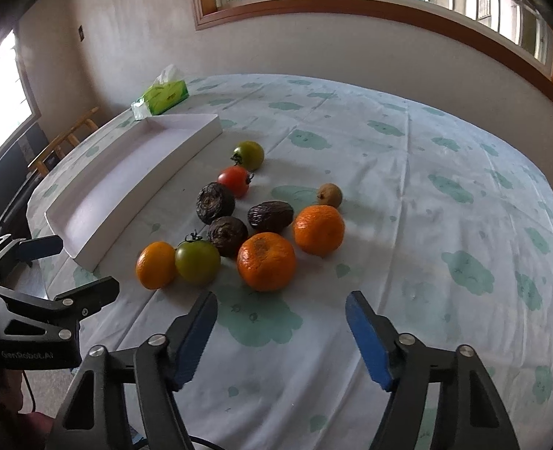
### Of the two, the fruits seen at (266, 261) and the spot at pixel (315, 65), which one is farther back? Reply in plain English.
Between the fruits seen at (266, 261) and the spot at pixel (315, 65), the greater distance from the camera belongs to the spot at pixel (315, 65).

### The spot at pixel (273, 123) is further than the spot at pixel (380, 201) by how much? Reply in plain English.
Taking the spot at pixel (380, 201) as the reference, the spot at pixel (273, 123) is farther away by 12.3 centimeters.

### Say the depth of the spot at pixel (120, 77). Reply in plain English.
In this image, the depth of the spot at pixel (120, 77) is roughly 121.8 centimeters.

